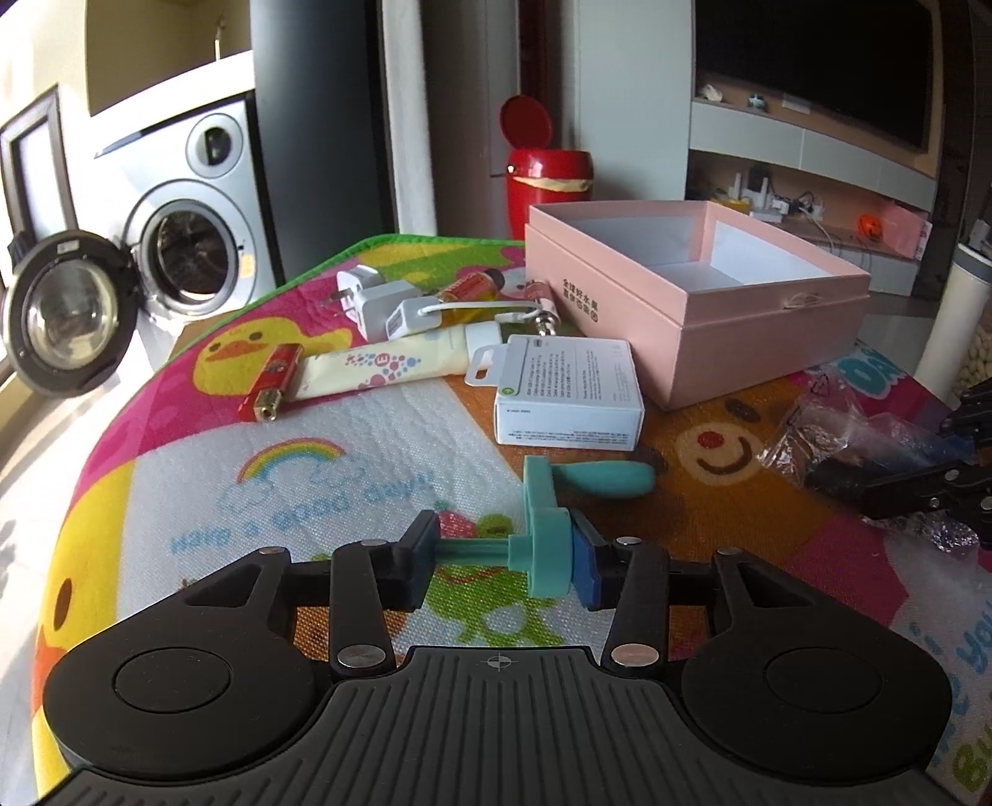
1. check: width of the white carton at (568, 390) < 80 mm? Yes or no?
Yes.
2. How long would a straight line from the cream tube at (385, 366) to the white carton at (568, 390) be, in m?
0.105 m.
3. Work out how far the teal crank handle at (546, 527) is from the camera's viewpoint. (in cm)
12.5 cm.
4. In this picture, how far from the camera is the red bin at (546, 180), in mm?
1143 mm.
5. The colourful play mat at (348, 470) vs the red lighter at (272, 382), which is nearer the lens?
The colourful play mat.
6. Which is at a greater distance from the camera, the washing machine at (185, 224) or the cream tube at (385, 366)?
The washing machine.
